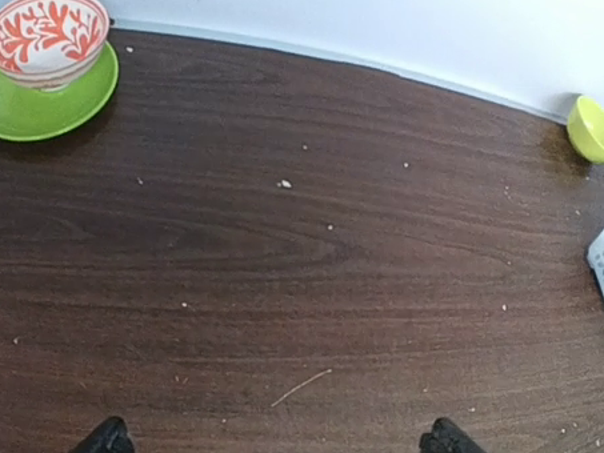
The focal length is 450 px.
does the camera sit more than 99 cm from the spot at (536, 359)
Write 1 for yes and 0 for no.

0

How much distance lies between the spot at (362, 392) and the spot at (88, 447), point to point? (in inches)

That's roughly 11.5 in.

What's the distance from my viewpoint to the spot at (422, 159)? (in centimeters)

46.8 cm.

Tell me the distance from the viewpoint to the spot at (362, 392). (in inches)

Close to 13.3 in.

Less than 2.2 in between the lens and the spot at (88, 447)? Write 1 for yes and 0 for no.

0

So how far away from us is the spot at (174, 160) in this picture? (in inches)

Estimated at 14.7 in.

